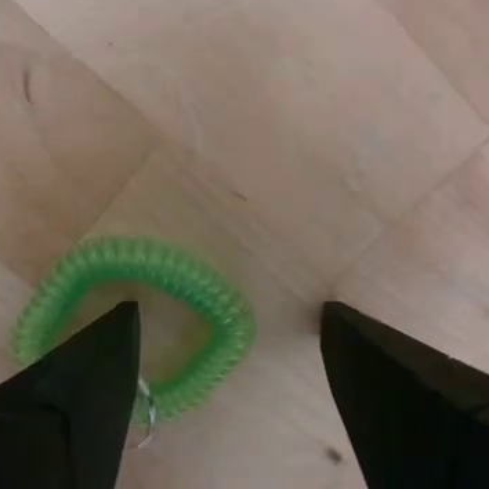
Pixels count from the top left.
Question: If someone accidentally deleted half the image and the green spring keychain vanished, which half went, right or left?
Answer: left

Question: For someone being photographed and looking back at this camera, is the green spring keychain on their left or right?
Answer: right

